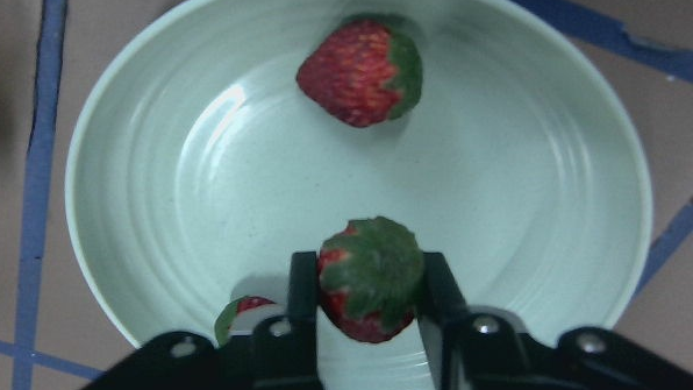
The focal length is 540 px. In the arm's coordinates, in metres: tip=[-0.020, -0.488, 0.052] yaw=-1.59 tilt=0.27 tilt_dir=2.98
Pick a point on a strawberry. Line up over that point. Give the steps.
Strawberry: pixel (371, 279)
Where the gripper would land: (369, 284)
Error right in the image ≈ 0.000 m
Error up in the image ≈ 0.020 m
Image right, in the arm's axes = (cos(yaw), sin(yaw)) = (cos(-1.59), sin(-1.59)) = (-0.019, -1.000)
Image up, in the arm's axes = (-sin(yaw), cos(yaw)) = (1.000, -0.019)
Move = error right · image right + error up · image up = 0.000 · (-0.019, -1.000) + 0.020 · (1.000, -0.019) = (0.020, 0.000) m
Target = tip + move = (-0.020, -0.488) + (0.020, 0.000) = (0.000, -0.488) m
Distance to move = √(0.020² + 0.000²) = 0.02000 m
Lined up before the move (within 0.02 m)? 0.02000 ≥ 0.02, so no
